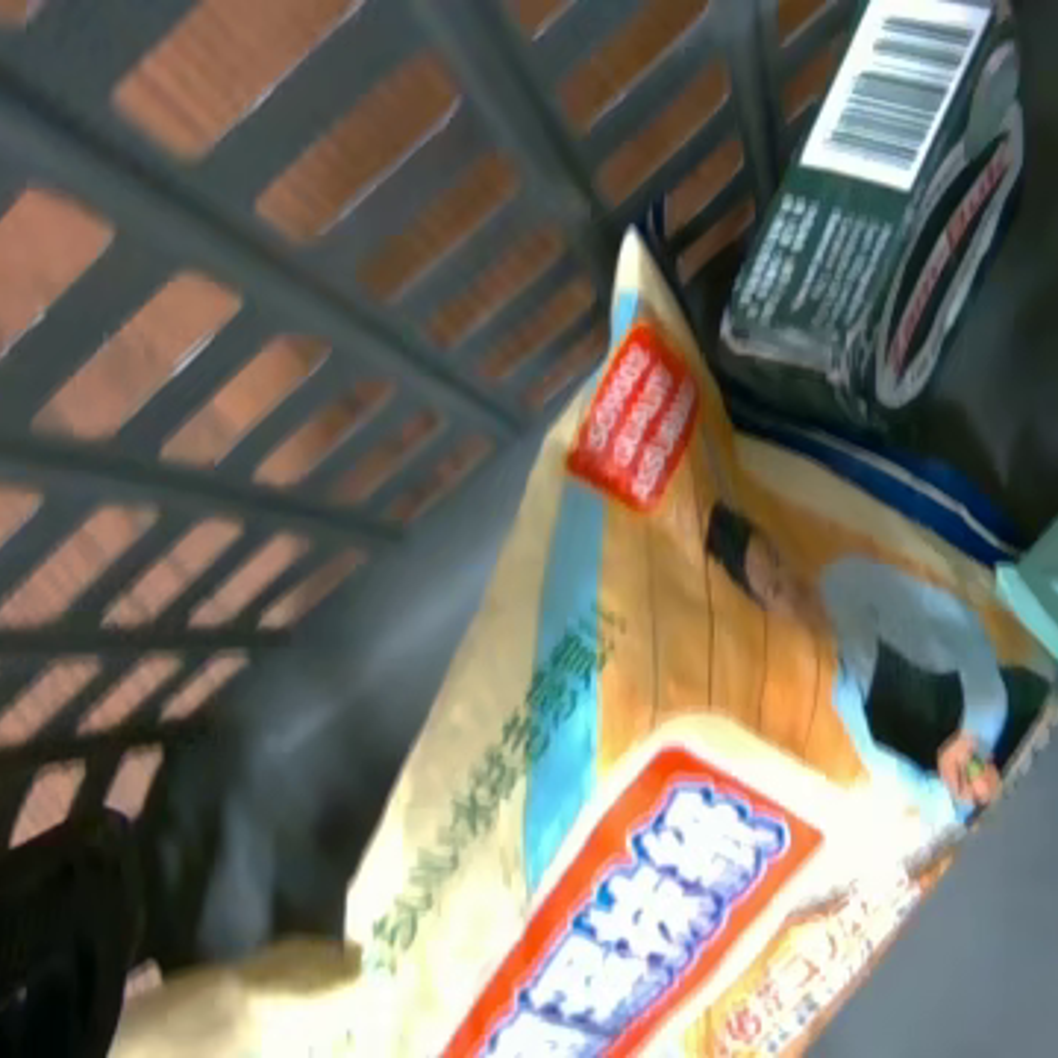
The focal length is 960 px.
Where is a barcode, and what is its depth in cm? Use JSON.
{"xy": [880, 83], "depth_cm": 15.1}
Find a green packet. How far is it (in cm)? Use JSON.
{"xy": [880, 224], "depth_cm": 15.4}
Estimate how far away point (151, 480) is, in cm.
13.3
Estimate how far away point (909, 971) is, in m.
0.20
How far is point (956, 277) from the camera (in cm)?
18.8
